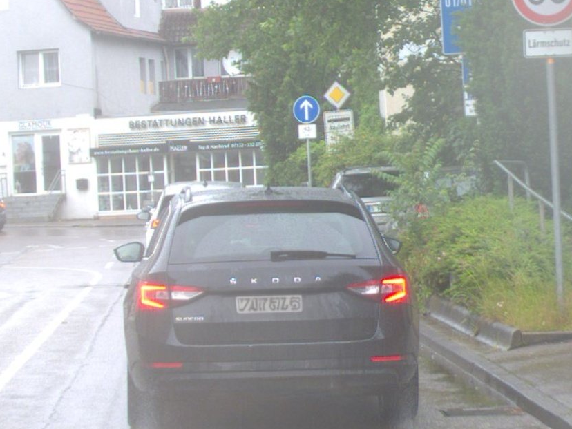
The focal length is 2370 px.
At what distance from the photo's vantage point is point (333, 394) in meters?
13.2

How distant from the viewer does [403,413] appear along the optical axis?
13.7 meters

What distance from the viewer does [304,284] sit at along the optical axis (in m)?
13.2

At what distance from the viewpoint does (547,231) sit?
22.3 meters

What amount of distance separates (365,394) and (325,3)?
22.7m

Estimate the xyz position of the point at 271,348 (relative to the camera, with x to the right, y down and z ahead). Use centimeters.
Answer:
(-8, 75, 1325)

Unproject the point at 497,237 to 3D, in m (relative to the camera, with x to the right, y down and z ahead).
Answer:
(2.03, 0.22, 22.66)

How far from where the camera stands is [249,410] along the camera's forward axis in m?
13.4

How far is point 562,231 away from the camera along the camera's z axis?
22084 millimetres

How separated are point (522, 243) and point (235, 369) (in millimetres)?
6526

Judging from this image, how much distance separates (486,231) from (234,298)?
32.8 feet

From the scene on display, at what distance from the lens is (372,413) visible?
13845 mm

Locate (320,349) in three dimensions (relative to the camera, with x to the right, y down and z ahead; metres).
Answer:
(0.19, 0.74, 13.20)

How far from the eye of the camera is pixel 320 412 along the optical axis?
1337 centimetres

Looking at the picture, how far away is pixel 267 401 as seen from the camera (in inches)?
526
